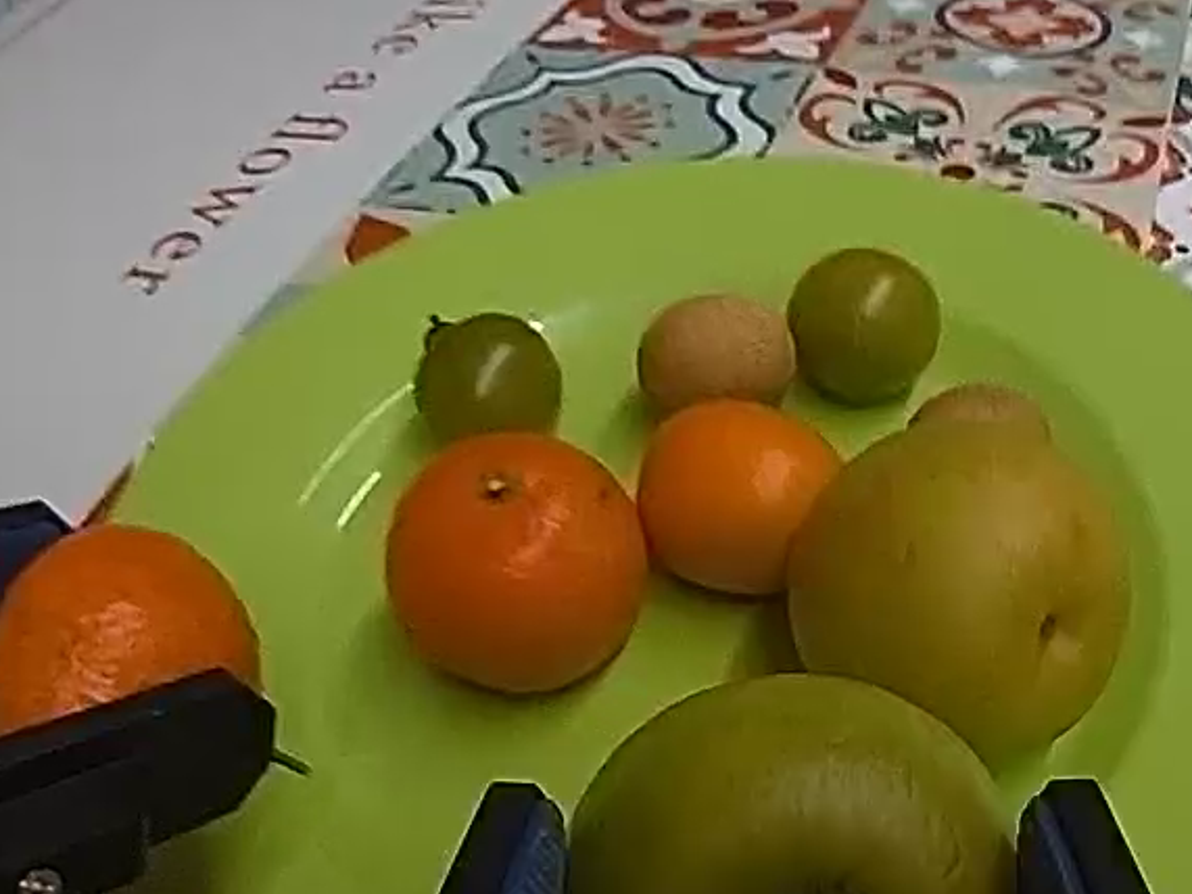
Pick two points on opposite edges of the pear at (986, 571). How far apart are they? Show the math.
Real size: about 4.6 cm
Opposite edges: (827, 483), (1121, 646)
Size in the image = sqrt((1121 - 827)^2 + (646 - 483)^2) = 336 px
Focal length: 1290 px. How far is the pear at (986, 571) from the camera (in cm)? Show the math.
Distance = focal length * real size / size in the image = 1290 * 4.6 / 336 = 17.7 cm
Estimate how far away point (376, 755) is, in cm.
19.5
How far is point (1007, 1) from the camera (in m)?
0.38
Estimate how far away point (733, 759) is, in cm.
11.2
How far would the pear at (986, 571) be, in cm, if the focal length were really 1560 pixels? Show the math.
Distance = focal length * real size / size in the image = 1560 * 4.6 / 336 = 21.4 cm
